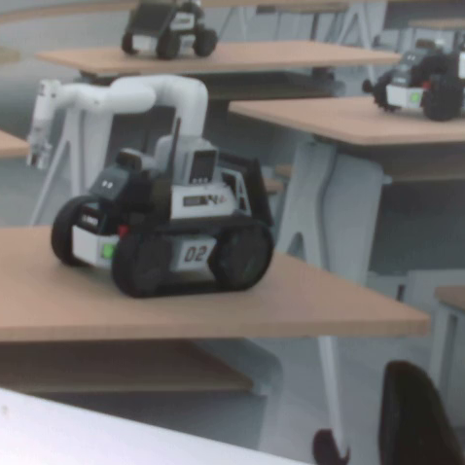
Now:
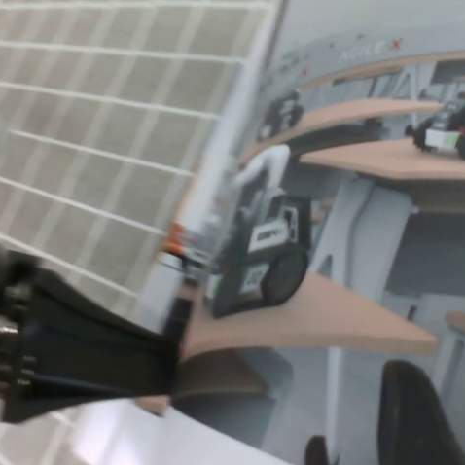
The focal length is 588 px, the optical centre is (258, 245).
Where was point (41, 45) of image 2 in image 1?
out of view
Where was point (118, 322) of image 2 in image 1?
moved
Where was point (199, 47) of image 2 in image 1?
out of view
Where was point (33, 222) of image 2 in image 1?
out of view
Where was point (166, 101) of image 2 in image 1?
out of view
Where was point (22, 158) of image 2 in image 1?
out of view
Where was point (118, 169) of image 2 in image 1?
out of view
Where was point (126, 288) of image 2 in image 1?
out of view
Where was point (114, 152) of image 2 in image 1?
out of view
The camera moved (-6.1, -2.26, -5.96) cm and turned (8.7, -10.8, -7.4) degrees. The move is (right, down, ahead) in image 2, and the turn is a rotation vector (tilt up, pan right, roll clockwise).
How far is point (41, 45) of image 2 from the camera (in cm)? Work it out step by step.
Same point in image 1: out of view, so can't triangulate
Depth by eye ≈ 48.1 cm
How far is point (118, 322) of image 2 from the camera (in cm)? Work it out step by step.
Same point in image 1: it moved, so can't triangulate
Depth by eye ≈ 24.7 cm
